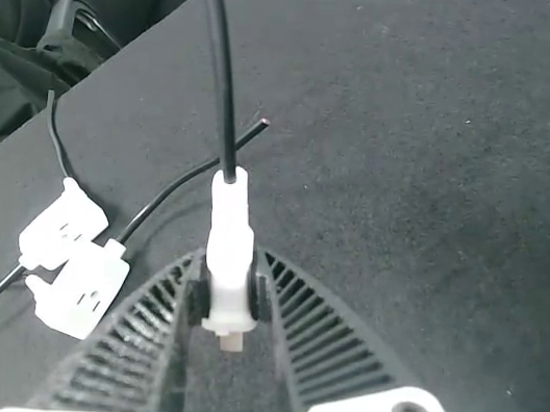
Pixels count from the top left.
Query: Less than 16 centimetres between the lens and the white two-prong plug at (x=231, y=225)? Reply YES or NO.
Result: YES
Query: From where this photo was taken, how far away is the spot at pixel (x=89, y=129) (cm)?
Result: 35.8
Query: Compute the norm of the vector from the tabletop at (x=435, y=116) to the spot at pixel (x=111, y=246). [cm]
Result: 18.2
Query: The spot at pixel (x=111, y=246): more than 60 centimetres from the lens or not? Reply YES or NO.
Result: NO
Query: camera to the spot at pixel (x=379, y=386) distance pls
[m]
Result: 0.085
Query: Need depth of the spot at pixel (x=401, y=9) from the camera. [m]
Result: 0.269
